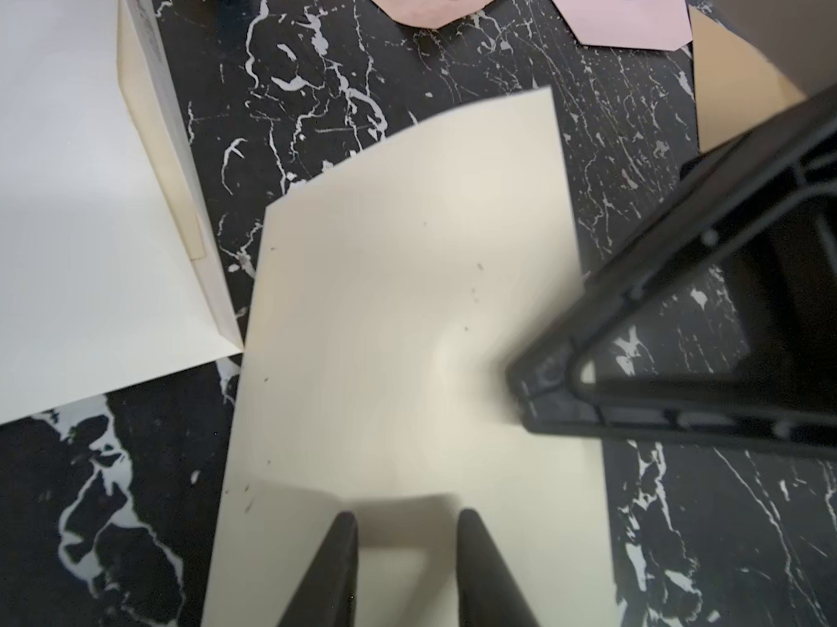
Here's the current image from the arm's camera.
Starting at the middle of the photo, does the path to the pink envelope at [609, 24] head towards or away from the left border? away from
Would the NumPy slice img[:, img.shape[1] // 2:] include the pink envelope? yes
